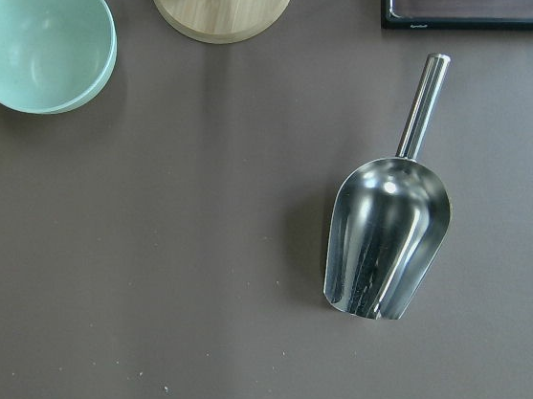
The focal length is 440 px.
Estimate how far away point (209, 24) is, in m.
0.441
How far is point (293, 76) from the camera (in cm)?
43.9
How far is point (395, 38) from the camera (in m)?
0.438
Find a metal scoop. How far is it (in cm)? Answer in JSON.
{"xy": [391, 210], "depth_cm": 39.7}
